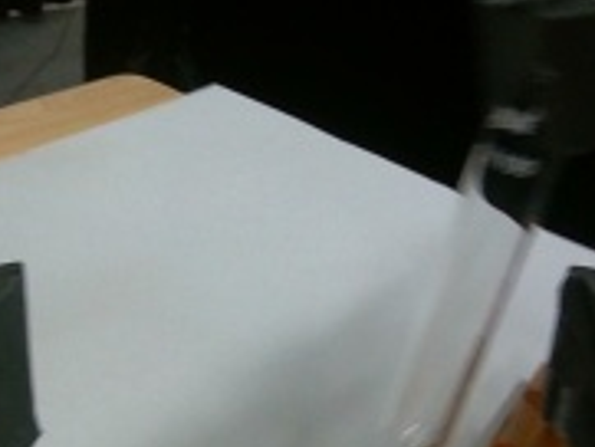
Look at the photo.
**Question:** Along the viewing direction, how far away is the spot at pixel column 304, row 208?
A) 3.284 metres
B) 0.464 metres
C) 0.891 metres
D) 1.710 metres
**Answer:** B)

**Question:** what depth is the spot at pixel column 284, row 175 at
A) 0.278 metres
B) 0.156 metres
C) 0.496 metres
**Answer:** C)

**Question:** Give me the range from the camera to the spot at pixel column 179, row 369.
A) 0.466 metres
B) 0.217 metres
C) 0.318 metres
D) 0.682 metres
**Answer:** C)

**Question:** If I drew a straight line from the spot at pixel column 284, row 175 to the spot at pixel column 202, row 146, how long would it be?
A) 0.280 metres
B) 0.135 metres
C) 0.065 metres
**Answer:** C)

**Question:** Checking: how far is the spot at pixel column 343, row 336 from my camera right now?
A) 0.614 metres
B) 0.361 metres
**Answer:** B)

